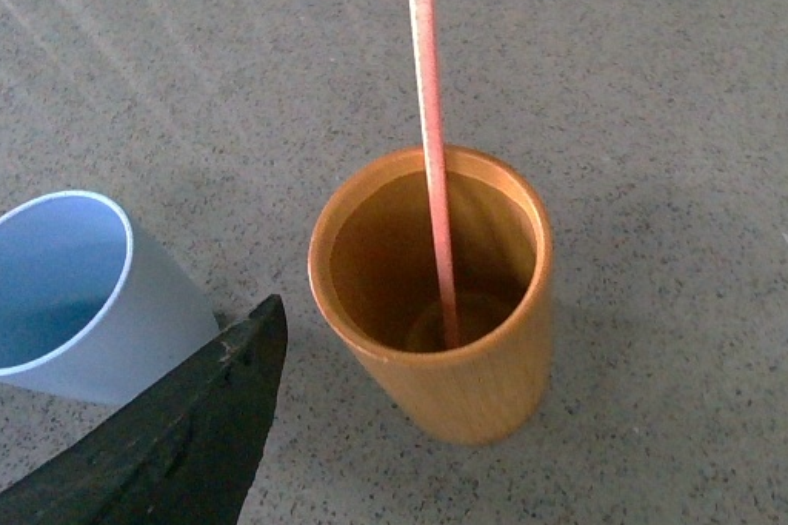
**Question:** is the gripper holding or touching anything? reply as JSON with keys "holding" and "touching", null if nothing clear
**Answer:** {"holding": null, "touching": null}

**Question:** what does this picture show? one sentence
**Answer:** A wrist-camera view looking down at two cups on a speckled grey surface, one with a thin pinkish stick standing in it, and a dark gripper finger at the lower left.

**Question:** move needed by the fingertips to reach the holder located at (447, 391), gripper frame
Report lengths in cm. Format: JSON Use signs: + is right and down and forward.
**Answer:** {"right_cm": -1.8, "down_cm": 9.5, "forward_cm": 6.5}

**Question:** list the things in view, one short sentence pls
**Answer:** A light blue cup, a brown wood-look cup, a thin pinkish stick, a dark gripper finger and a speckled grey surface.

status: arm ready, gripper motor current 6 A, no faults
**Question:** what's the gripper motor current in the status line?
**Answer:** 6 A

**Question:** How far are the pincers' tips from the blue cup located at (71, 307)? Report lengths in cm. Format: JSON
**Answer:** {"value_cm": 28.8}

